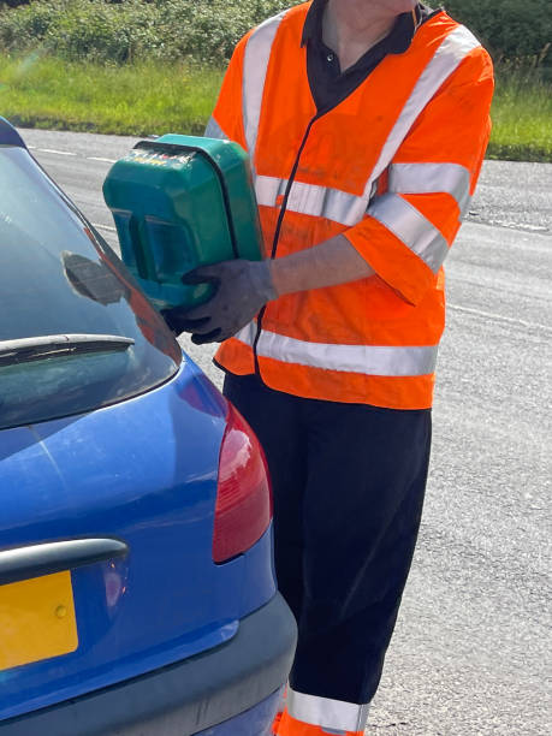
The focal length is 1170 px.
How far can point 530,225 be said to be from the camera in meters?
10.7

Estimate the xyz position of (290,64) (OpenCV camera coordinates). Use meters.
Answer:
(0.03, -0.67, 2.58)

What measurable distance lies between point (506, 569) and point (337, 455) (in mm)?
1610

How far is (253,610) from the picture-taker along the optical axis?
82.5 inches

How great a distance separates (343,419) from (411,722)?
0.99 metres

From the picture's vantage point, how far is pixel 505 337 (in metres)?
6.98

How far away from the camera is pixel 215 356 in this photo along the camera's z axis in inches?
117

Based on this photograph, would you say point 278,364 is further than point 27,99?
No

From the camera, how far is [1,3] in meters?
43.8

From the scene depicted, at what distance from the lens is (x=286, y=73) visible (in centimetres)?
258

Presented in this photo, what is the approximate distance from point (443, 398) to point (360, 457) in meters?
3.24

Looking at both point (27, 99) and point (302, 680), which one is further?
point (27, 99)

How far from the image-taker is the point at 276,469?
278 centimetres

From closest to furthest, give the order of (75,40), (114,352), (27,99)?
(114,352) < (27,99) < (75,40)

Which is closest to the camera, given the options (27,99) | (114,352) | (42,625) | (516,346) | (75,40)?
(42,625)

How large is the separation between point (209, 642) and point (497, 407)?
3.99 metres

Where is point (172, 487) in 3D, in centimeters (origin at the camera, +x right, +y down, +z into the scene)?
(-17, 20, 193)

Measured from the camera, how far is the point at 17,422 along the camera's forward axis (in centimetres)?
188

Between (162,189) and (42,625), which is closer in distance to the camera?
(42,625)

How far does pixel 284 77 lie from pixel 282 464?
0.89 m

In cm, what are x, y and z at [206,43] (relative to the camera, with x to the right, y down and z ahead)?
(-157, -730, 2638)

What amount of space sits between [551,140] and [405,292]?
13.0 m

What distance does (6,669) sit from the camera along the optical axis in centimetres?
172
